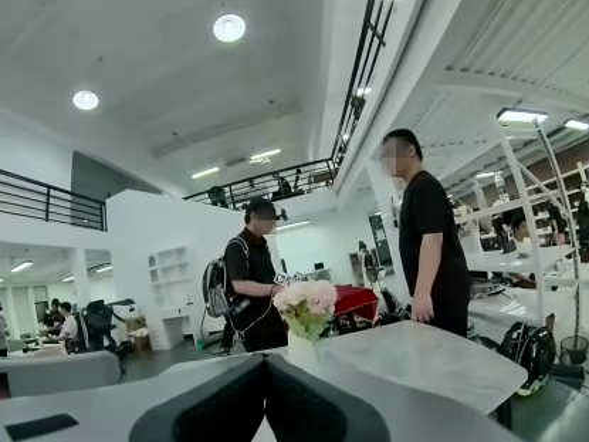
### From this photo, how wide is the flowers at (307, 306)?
0.129 m

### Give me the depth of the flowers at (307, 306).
0.483 m

